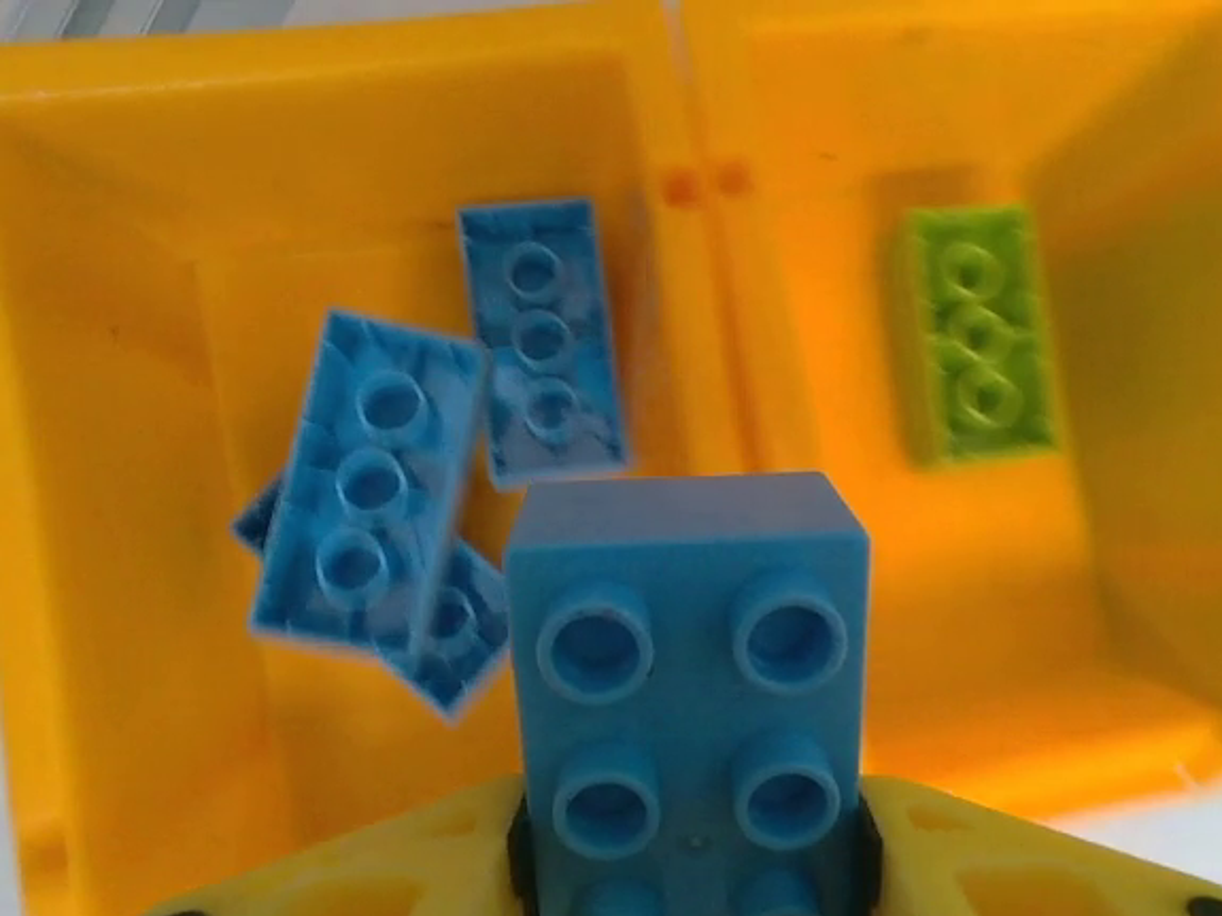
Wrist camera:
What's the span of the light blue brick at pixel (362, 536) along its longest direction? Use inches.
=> 2.5 inches.
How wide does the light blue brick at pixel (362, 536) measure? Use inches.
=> 1.3 inches.
